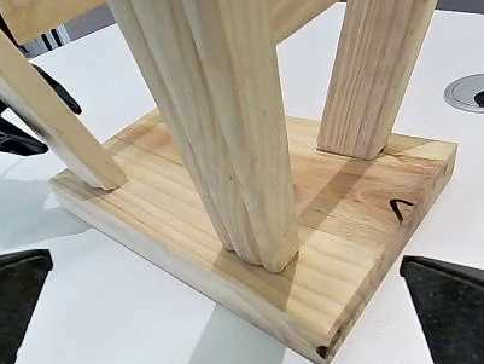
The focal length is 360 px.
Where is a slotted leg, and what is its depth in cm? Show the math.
Position in the image: (390, 10)
Endpoints: (344, 20), (421, 46)
Span in the image = sqrt((421 - 344)^2 + (46 - 20)^2) = 81 px
True span ≈ 3.8 cm
Distance from the camera = focal length * true span / span in the image = 360 * 3.8 / 81 = 16.9 cm
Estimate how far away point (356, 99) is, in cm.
19.6
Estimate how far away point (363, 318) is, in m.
0.170
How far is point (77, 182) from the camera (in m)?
0.258
